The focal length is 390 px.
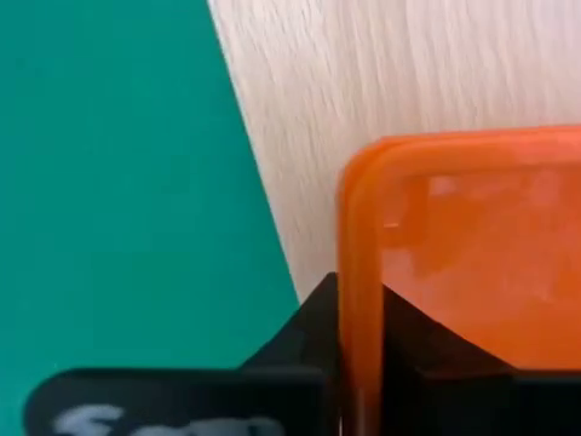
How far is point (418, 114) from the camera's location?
0.422 feet

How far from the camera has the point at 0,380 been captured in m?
0.313

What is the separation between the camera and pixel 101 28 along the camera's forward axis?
25.1cm

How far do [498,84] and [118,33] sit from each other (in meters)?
0.230

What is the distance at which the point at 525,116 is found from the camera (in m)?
0.129

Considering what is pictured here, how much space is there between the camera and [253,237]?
289 mm

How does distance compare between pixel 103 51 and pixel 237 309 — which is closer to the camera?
pixel 103 51

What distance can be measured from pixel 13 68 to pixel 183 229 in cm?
14.6

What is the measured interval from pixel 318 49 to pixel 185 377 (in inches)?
4.48

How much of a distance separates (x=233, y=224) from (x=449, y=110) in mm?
188

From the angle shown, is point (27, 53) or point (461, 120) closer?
point (461, 120)

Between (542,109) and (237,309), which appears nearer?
(542,109)

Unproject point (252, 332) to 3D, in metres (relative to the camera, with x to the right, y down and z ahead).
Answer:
(-0.030, 0.090, 0.309)

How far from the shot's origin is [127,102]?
26.3cm

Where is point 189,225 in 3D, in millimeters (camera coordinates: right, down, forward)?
(-72, 6, 285)

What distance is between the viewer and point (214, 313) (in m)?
0.304

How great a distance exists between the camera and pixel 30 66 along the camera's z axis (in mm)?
255

